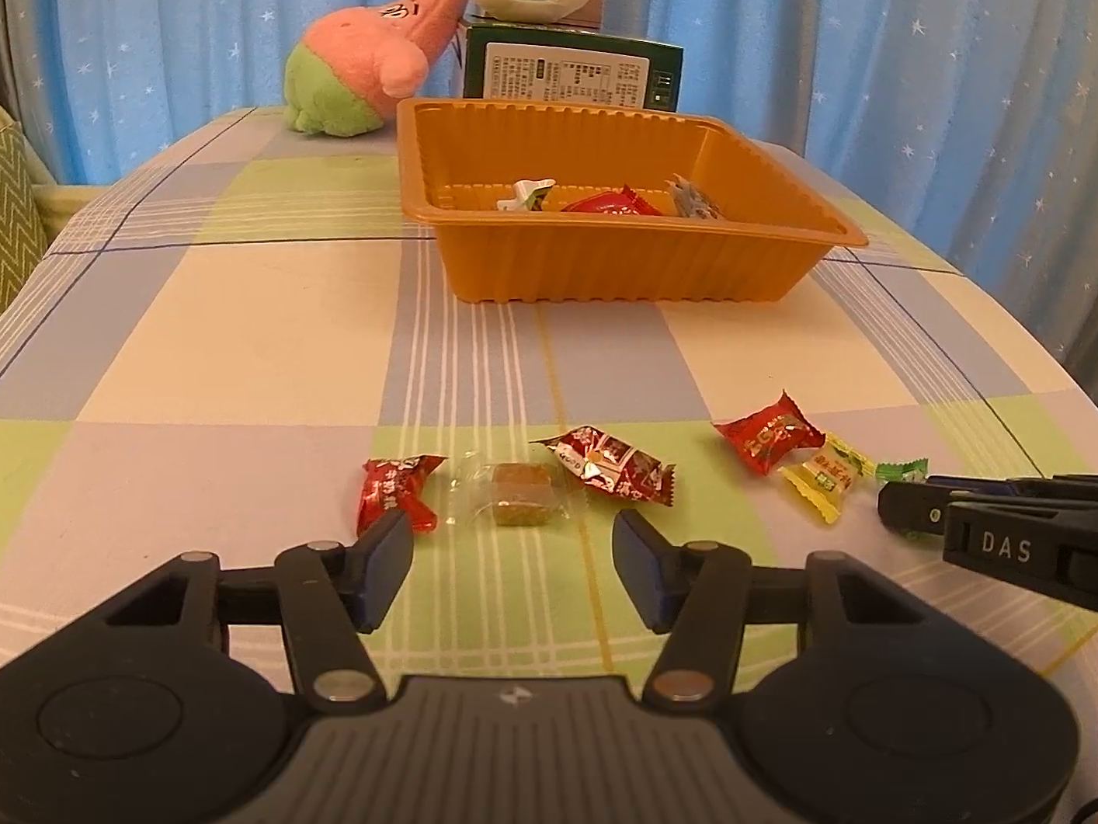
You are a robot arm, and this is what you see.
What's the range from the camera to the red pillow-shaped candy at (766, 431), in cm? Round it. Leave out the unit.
23
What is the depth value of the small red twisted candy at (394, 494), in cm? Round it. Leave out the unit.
18
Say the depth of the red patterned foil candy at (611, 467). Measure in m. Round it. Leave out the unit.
0.20
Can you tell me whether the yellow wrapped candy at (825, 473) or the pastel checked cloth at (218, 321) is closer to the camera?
yellow wrapped candy
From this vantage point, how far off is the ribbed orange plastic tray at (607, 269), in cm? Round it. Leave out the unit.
30
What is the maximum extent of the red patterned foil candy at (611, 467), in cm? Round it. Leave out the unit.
5
